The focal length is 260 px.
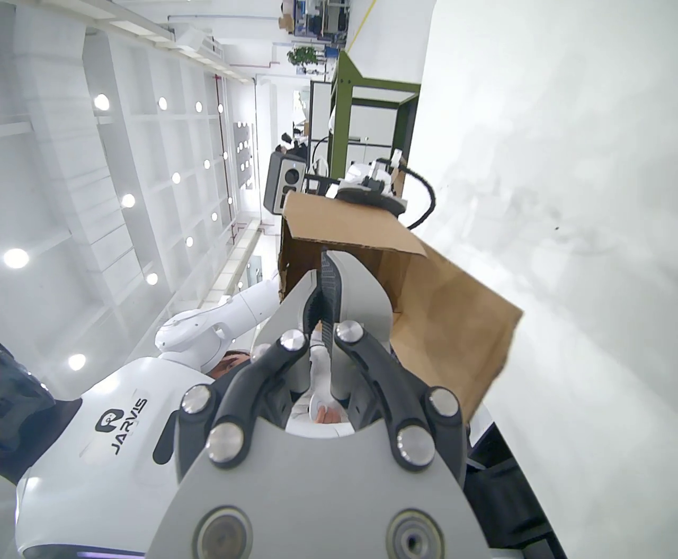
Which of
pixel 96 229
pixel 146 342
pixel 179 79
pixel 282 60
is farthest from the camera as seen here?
pixel 282 60

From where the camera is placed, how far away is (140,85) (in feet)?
13.141

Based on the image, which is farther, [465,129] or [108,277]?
[108,277]

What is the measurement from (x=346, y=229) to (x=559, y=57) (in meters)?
0.309

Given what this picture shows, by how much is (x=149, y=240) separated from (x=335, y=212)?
5.319 meters

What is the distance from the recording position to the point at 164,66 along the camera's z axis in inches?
172.34

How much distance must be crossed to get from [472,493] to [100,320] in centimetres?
488.7

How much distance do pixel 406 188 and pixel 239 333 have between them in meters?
0.527

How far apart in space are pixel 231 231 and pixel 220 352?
6.803 meters

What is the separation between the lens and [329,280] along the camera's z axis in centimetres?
11.0

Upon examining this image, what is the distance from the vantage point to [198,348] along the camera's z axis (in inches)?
20.10

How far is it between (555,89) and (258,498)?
39.0cm

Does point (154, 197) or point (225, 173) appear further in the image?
point (225, 173)

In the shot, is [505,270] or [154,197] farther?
[154,197]

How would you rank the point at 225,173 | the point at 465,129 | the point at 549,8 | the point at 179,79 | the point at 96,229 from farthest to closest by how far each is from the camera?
the point at 225,173 → the point at 179,79 → the point at 96,229 → the point at 465,129 → the point at 549,8

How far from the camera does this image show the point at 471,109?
0.384 metres

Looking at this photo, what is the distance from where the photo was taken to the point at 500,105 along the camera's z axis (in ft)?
1.055

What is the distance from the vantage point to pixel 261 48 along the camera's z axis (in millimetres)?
5166

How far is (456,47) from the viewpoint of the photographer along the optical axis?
40.8 centimetres

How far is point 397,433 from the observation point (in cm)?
5.7

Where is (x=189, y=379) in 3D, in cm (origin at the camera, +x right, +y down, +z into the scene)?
(-23.5, 18.5, 39.7)

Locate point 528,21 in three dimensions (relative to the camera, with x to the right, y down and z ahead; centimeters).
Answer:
(22.9, -28.7, 26.2)

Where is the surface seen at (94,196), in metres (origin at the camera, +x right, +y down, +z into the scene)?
(-3.577, -1.022, 3.535)
